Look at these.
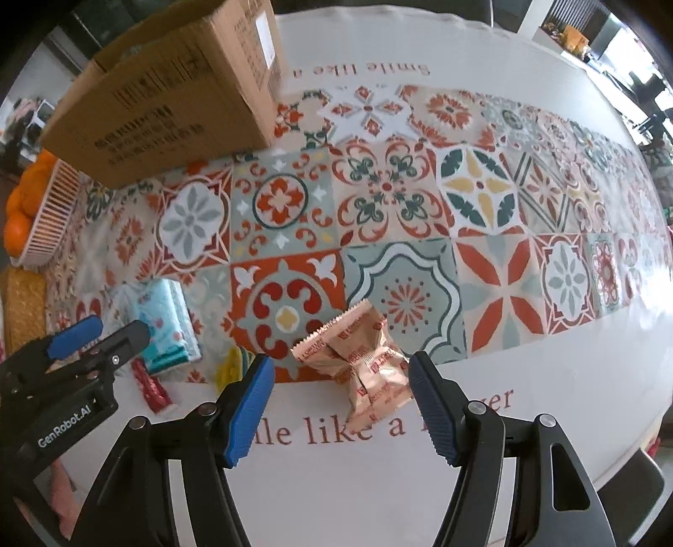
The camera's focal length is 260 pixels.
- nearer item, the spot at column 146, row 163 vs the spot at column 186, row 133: the spot at column 186, row 133
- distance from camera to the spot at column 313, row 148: 21.2 centimetres
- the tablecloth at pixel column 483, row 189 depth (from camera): 20.1 centimetres
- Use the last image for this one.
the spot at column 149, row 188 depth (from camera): 21.8 centimetres
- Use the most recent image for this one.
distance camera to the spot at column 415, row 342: 18.9 centimetres
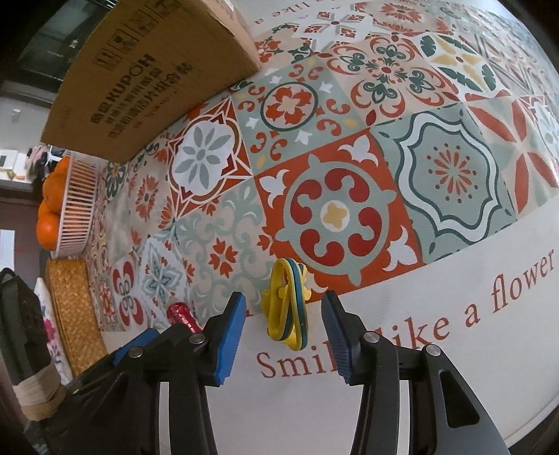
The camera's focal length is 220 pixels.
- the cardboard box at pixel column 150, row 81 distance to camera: 12.4 centimetres
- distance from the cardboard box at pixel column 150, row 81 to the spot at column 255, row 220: 16.4 centimetres
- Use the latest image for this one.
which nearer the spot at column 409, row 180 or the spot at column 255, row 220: the spot at column 409, row 180
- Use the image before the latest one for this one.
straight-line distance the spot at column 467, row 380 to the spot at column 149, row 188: 37.1 centimetres
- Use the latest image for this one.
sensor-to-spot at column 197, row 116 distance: 18.6 centimetres
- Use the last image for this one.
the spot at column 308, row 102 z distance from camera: 14.3 centimetres
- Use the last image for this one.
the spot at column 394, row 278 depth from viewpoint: 12.0 centimetres
